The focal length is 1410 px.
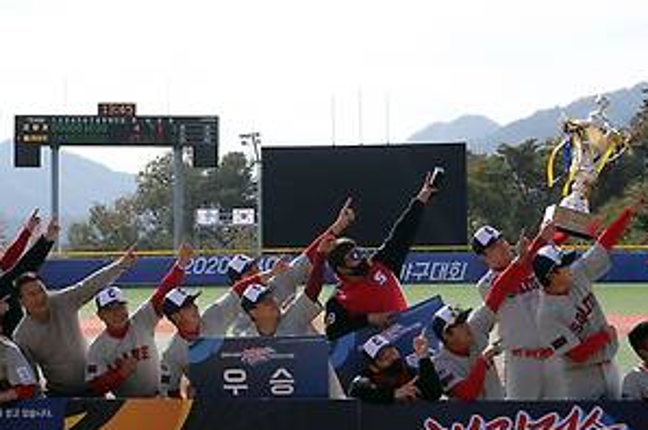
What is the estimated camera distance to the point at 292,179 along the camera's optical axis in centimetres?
4396

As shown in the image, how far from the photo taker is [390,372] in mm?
10722

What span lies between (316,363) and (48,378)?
2.30 metres

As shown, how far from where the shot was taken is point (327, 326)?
41.7 ft

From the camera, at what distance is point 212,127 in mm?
52036

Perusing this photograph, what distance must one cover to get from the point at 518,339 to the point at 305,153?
3299cm

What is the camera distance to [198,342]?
444 inches

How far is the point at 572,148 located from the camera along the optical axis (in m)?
16.1

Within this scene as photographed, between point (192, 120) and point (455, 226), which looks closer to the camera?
point (455, 226)

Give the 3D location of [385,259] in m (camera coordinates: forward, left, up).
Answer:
(13.14, -0.57, -0.41)

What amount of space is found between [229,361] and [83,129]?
41.0 metres

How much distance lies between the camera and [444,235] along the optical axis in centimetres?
4325

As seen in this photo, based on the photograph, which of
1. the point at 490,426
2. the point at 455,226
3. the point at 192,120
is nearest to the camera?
the point at 490,426

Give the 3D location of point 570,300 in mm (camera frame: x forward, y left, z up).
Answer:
(10976, -1872, -657)

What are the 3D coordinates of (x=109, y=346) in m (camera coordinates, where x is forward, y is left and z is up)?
(11.47, 1.76, -1.08)

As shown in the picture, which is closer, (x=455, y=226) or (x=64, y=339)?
(x=64, y=339)

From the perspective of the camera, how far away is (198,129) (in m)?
51.8

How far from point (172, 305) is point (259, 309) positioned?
28.3 inches

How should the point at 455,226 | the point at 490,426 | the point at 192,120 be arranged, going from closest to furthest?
the point at 490,426, the point at 455,226, the point at 192,120

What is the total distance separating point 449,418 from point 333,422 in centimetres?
87

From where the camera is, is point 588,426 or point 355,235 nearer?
point 588,426

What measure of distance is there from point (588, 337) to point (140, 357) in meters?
3.57

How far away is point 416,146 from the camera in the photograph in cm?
4383
